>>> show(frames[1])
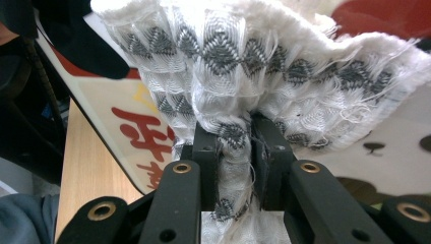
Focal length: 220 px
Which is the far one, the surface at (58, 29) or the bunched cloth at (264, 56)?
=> The surface at (58, 29)
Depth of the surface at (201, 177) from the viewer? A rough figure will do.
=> Approximately 8 centimetres
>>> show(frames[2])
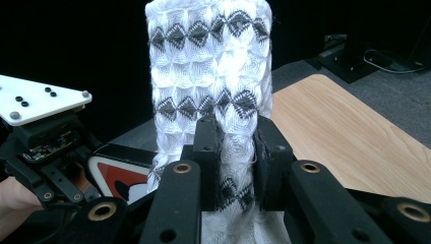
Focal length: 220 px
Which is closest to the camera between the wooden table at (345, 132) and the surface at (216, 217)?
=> The surface at (216, 217)
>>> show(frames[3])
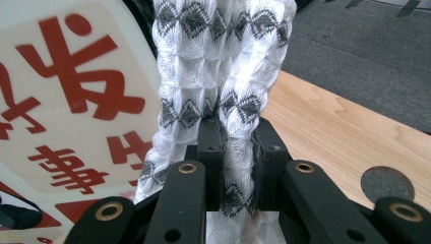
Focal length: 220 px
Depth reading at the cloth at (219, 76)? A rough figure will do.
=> Approximately 9 centimetres
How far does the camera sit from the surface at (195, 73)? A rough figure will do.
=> Approximately 9 centimetres
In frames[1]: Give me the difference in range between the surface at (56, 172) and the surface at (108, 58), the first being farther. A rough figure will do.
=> Approximately 31 centimetres
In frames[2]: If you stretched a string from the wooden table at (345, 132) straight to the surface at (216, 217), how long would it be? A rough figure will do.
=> Approximately 42 centimetres
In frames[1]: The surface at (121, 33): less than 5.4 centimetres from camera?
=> No
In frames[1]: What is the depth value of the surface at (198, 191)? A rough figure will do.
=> Approximately 6 centimetres
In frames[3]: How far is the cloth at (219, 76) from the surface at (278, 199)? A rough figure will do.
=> Approximately 5 centimetres
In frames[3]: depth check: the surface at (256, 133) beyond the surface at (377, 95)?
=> No
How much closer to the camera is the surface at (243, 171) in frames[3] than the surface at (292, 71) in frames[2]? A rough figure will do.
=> 142 centimetres
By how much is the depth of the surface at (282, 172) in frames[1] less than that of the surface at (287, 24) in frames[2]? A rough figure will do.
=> 109 centimetres
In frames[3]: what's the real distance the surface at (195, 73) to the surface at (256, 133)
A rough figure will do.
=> Approximately 3 centimetres
